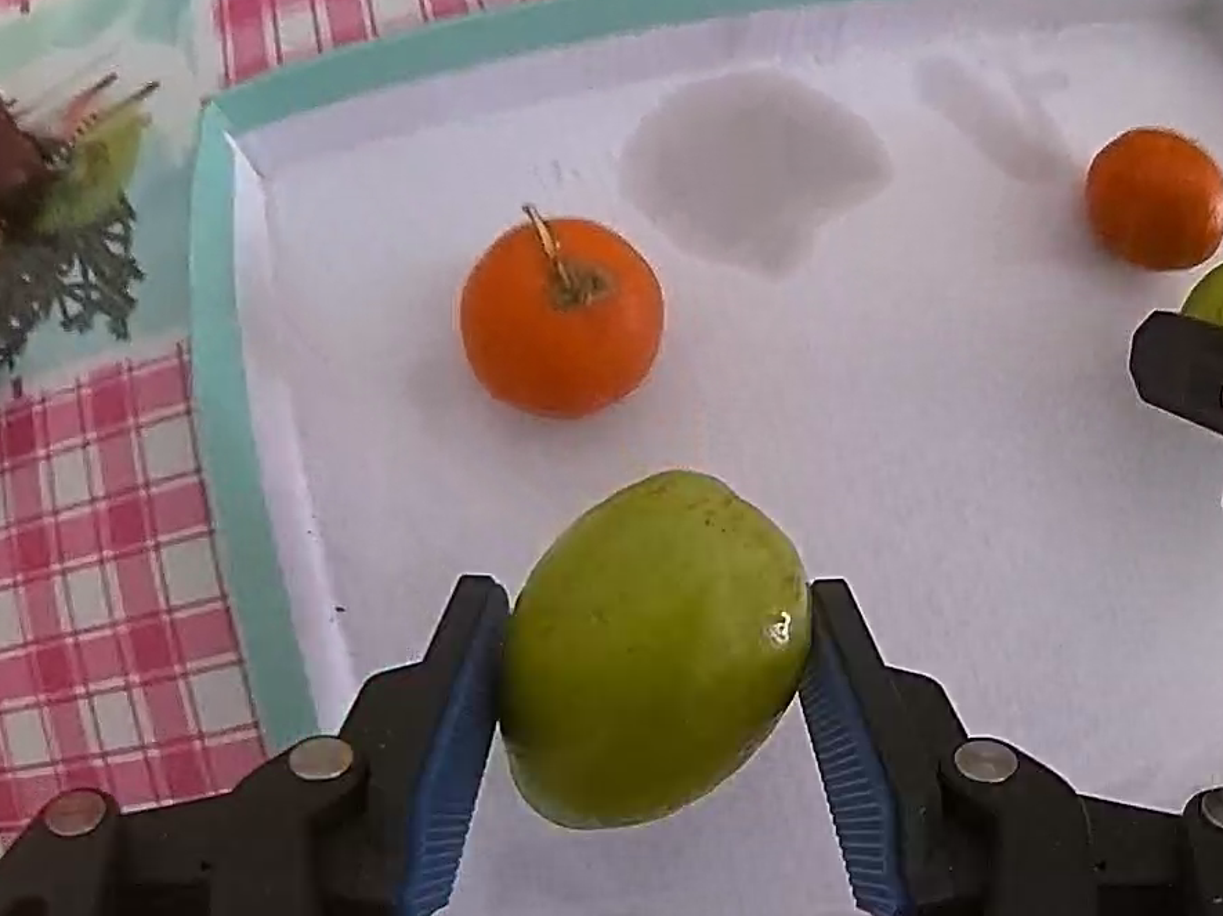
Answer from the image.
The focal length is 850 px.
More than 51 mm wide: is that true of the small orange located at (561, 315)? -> Nope
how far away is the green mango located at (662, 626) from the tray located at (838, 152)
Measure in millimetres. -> 129
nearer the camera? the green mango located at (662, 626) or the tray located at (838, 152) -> green mango
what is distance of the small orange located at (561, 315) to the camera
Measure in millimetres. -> 138
